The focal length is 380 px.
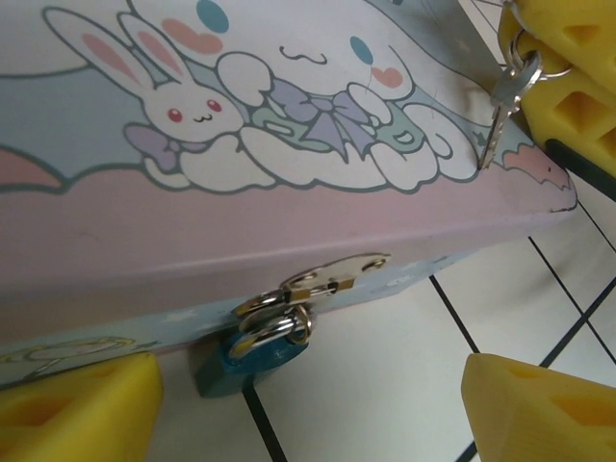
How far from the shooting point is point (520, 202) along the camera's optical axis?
88mm

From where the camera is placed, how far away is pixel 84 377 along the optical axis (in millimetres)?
77

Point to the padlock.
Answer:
(258, 351)

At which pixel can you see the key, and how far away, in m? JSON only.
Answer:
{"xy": [500, 111], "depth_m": 0.091}

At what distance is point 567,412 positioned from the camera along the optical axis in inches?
2.74

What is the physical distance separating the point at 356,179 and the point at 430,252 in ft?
0.087

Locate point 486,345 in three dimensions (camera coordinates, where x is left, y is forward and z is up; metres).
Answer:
(-0.081, 0.169, -0.050)

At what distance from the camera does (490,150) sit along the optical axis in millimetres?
88

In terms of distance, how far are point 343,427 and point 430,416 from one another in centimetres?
3.8

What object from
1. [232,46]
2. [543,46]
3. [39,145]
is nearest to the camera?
[39,145]

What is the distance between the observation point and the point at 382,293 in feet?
0.450

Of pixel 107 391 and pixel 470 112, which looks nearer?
pixel 107 391

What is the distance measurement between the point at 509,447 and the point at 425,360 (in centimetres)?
7.6

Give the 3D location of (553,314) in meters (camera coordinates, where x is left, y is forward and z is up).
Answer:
(-0.135, 0.206, -0.044)

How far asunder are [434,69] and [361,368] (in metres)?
0.098

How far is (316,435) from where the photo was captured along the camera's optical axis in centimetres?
11.6

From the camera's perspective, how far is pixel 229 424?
10.6cm

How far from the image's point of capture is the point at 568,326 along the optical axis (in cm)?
20.7

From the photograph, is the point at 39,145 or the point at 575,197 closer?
the point at 39,145
